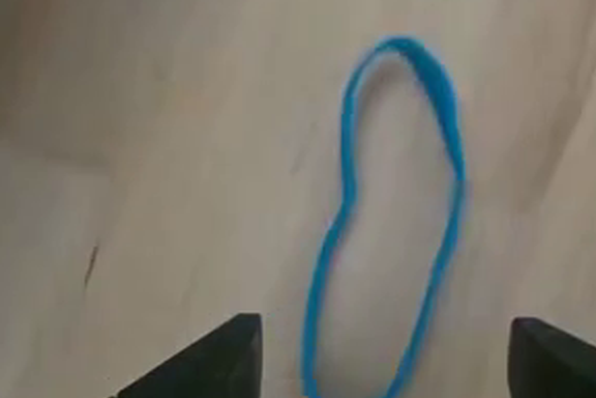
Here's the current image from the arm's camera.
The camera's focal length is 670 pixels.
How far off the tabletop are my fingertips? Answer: I'd estimate 2.4 cm.
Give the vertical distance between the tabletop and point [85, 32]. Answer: Its height is 0.0 cm.
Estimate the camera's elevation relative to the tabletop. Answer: It's 13.5 cm up.
